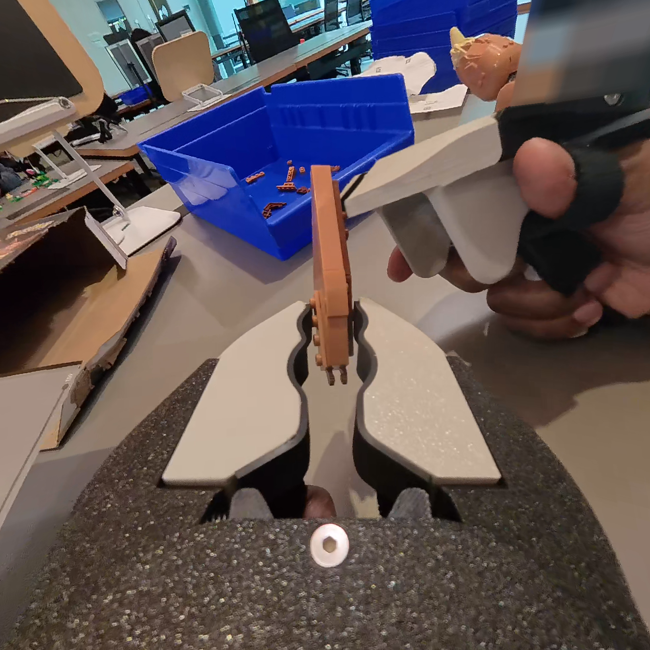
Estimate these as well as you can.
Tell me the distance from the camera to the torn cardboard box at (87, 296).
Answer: Approximately 38.4 centimetres.
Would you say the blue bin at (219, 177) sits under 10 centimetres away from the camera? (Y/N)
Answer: N.
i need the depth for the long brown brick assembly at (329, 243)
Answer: Approximately 11.9 centimetres.
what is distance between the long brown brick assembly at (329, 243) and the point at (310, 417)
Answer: Approximately 12.1 centimetres.
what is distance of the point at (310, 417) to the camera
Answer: Approximately 20.1 centimetres.
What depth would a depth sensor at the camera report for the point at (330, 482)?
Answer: Approximately 17.2 centimetres.
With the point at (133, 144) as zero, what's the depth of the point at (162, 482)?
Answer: Approximately -142.0 centimetres.
